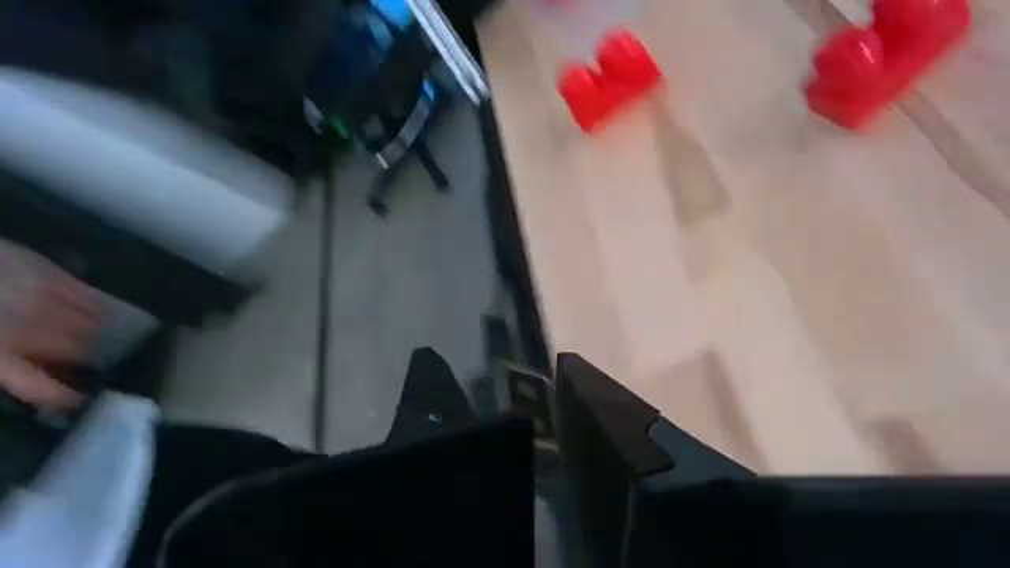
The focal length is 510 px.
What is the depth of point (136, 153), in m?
2.378
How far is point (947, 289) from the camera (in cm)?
20.6
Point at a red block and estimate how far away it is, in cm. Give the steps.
Position in the image: (597, 92)
Edge pixels: (569, 107), (646, 49)
Span in pixels = sqrt((646 - 569)**2 + (107 - 49)**2) = 96 px
True span ~ 6.0 cm
Depth = focal length * true span / span in pixels = 510 * 6.0 / 96 = 31.9 cm
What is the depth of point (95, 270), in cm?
254.5
